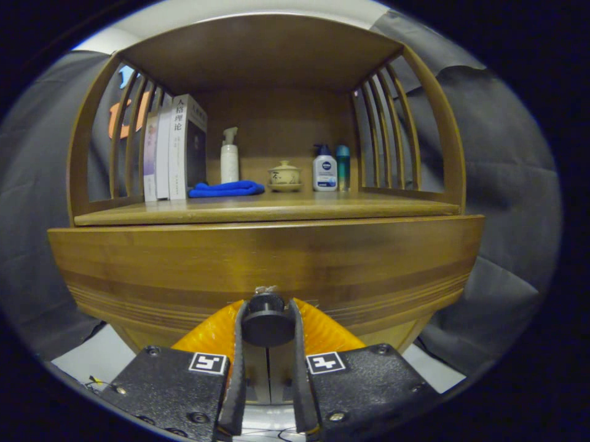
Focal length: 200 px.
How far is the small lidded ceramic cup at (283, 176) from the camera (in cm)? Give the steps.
Real size ≈ 7.2 cm
Edges: (269, 176), (300, 176)
Size in pixels = 300 - 269 = 31 px
Depth = focal length × real size / size in pixels = 200 × 7.2 / 31 = 46.5 cm
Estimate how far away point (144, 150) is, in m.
0.338
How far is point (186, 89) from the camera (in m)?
0.387
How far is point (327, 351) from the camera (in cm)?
7.0
